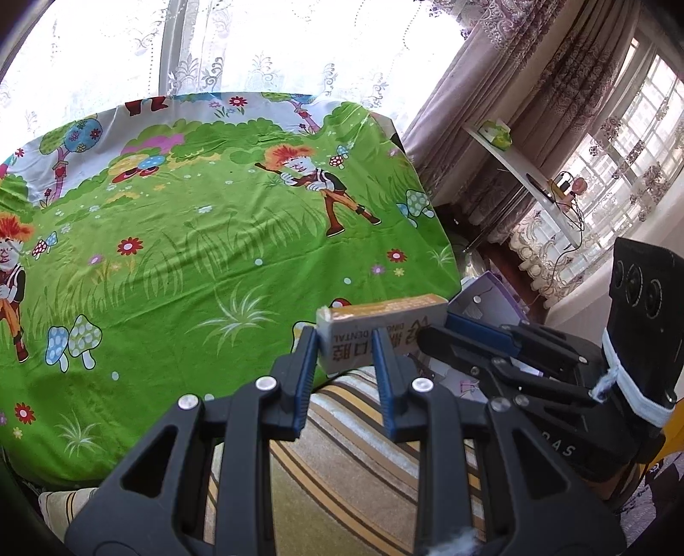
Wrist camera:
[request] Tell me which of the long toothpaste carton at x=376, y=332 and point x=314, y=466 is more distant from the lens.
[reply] point x=314, y=466
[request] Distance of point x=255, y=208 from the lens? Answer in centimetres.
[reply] about 37.9 centimetres
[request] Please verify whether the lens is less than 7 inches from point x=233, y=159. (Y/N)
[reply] N
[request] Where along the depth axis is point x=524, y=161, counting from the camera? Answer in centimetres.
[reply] about 109.5 centimetres
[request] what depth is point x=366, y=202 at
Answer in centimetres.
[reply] about 48.1 centimetres
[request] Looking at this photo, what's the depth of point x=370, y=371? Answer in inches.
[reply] about 11.1 inches
